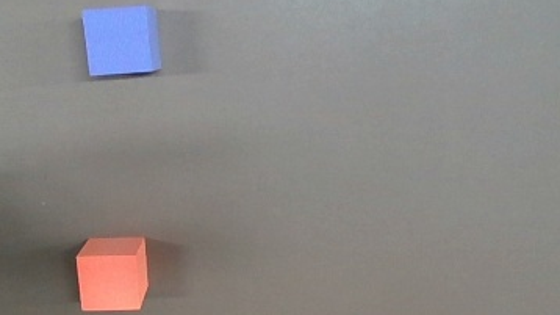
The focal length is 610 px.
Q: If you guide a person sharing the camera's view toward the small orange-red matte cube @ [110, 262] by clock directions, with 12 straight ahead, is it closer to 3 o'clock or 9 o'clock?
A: 9 o'clock
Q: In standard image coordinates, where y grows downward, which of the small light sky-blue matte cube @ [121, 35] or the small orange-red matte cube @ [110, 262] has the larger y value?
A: the small orange-red matte cube
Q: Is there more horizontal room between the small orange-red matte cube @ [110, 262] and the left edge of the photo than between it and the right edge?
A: no
